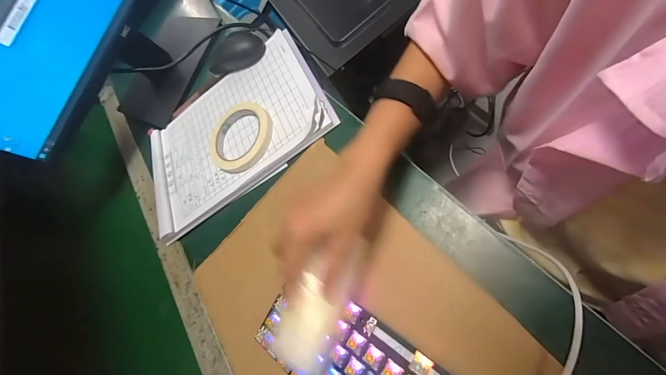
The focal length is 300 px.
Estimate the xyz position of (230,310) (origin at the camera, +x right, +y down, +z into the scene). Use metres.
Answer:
(-0.121, 0.145, 0.350)

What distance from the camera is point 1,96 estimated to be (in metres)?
0.404

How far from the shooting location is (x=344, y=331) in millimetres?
275

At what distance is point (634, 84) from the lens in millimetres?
133

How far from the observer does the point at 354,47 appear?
553 millimetres

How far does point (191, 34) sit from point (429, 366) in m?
0.713

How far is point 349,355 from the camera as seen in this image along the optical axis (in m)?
0.267

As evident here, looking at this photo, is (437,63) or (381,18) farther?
(381,18)

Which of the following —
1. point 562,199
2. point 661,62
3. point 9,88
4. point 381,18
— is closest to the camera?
point 661,62

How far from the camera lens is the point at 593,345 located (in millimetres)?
207

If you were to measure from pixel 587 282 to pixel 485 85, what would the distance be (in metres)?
0.241

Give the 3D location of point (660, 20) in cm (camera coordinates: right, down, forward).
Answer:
(14.6, -7.4, 13.2)

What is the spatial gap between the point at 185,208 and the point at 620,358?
481 millimetres

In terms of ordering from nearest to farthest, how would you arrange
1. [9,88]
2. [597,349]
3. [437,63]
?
[597,349]
[437,63]
[9,88]

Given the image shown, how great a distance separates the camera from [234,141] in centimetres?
43.4

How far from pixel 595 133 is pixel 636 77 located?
0.037 meters

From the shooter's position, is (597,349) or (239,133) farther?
(239,133)

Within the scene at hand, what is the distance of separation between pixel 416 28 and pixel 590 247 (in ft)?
0.804

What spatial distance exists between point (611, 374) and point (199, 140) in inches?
20.55

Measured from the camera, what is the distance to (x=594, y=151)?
0.165m

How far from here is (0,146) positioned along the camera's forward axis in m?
0.409

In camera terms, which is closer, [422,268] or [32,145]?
[422,268]

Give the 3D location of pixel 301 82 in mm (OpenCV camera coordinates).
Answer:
(-43, -145, 409)
